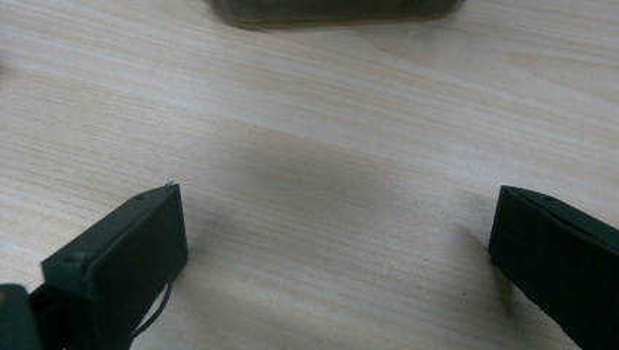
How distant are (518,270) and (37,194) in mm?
145

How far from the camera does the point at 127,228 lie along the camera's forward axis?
61 millimetres

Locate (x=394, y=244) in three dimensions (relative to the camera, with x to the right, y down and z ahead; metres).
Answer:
(0.027, 0.022, 0.098)

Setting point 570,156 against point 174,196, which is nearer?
point 174,196

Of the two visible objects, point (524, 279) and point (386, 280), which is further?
point (386, 280)

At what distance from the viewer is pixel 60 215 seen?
0.103 metres

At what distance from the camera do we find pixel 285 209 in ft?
0.339

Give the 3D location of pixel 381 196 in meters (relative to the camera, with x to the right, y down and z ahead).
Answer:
(0.024, 0.007, 0.106)

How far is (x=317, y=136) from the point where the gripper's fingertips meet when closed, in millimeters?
22

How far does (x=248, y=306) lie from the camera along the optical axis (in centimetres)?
9.0

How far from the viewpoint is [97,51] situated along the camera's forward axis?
13.7 cm

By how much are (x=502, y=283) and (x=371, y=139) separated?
2.40 inches

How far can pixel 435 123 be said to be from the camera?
0.119m

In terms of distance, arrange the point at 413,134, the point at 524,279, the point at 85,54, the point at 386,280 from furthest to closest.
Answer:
1. the point at 85,54
2. the point at 413,134
3. the point at 386,280
4. the point at 524,279

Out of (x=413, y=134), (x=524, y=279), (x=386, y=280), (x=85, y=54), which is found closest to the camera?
(x=524, y=279)

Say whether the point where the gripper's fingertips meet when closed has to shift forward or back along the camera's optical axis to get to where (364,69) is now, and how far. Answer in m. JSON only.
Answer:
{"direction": "forward", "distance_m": 0.019}

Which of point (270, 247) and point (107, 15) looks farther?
point (107, 15)

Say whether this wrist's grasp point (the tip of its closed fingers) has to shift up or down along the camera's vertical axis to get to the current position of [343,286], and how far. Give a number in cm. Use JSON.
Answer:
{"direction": "down", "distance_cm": 2.6}

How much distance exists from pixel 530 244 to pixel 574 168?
0.061 metres

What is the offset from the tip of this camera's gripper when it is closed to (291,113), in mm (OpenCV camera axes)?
(-16, -30, 9)

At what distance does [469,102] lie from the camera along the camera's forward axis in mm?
124

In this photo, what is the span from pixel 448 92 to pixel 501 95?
0.068 feet

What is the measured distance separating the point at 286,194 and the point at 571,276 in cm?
7.5

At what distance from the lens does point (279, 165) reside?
11.1 centimetres

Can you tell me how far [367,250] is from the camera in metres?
0.097

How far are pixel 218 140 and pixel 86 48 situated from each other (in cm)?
8.0

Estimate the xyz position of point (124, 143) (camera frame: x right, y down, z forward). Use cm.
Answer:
(-6.7, -1.1, 11.5)
